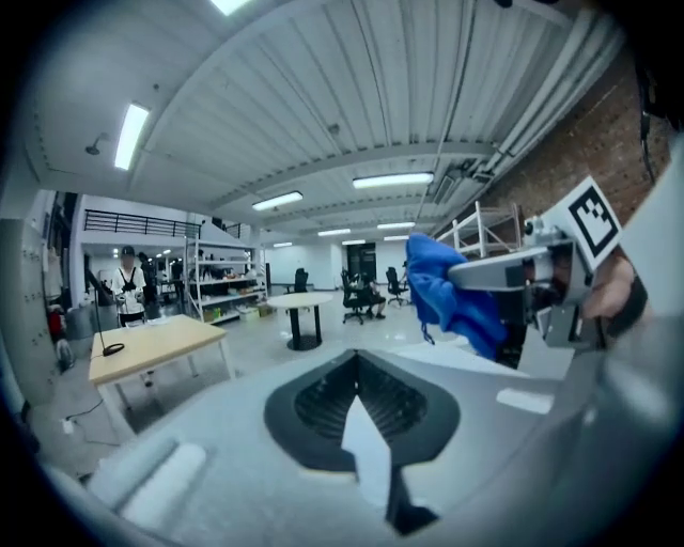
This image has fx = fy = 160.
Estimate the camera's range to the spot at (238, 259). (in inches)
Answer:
150.9 in
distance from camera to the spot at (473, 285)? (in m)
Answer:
0.131 m
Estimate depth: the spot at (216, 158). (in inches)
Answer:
63.7 in
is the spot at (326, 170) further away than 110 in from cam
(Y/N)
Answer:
N
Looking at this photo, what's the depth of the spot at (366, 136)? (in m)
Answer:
1.653 m
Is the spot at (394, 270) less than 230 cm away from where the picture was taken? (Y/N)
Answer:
N
